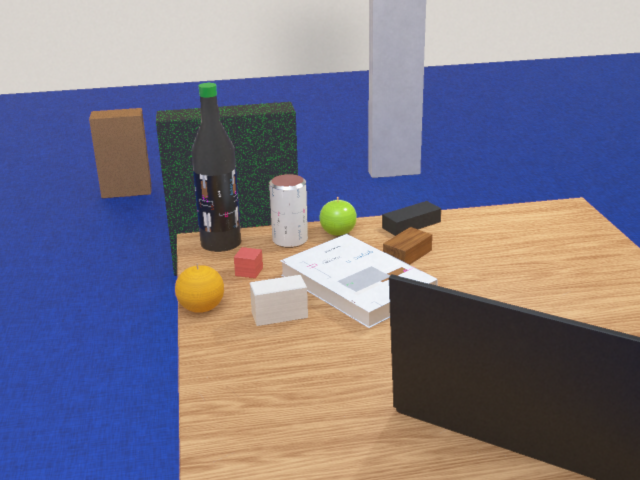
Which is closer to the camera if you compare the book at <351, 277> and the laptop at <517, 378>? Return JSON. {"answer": "laptop"}
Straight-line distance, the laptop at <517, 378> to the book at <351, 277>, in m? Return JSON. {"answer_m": 0.45}
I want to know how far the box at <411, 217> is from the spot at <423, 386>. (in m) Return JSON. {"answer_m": 0.56}
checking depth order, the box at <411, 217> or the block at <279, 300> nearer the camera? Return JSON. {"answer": "block"}
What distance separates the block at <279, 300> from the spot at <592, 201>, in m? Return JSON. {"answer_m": 2.90}
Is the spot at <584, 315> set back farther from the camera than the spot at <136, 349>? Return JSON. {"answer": false}
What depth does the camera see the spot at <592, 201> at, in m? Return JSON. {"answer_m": 3.81}
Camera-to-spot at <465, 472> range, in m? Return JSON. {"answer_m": 0.96}
